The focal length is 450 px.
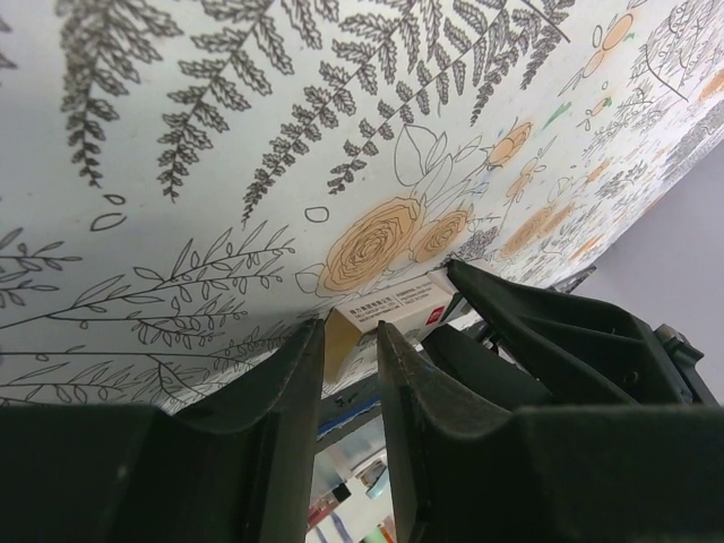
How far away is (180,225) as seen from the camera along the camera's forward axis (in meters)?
0.078

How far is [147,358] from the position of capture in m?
0.102

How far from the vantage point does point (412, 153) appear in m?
0.109

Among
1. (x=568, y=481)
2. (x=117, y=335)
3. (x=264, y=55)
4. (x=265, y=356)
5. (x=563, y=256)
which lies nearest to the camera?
(x=568, y=481)

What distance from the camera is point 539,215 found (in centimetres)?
24.0

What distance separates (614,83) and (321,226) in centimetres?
13.2

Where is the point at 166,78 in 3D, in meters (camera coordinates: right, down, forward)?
(-0.024, -0.026, 0.057)

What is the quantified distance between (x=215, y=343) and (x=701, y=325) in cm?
75.1

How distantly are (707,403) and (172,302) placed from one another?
178mm

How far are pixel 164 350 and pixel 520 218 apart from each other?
0.178 m

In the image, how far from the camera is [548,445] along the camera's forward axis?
3.2 centimetres

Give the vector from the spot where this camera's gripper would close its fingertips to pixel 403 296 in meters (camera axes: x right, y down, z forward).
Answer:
(0.020, -0.010, 0.019)

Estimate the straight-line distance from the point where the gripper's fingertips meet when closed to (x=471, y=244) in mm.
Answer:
81

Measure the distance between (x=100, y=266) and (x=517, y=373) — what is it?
0.587 feet

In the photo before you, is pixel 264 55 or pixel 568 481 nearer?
pixel 568 481

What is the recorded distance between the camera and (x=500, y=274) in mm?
292

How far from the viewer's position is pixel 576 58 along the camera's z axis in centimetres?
12.8

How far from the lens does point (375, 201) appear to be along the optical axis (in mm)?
116

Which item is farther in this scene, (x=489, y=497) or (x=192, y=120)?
(x=192, y=120)

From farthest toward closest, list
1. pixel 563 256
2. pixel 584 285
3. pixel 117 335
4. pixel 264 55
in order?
pixel 584 285 > pixel 563 256 > pixel 117 335 > pixel 264 55

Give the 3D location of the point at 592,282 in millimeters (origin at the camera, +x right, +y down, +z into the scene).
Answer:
(394, 11, 727)

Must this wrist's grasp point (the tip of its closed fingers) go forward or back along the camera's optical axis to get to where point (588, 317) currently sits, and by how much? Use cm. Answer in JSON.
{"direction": "forward", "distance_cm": 3.9}

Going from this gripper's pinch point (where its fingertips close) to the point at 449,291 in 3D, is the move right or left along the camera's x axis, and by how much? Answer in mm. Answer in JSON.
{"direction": "right", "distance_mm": 41}

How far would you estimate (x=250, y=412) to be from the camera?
0.073 m

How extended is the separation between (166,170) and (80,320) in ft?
0.111

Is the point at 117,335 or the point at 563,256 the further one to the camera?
the point at 563,256

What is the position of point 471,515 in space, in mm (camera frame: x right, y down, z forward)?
(11, 23, 42)
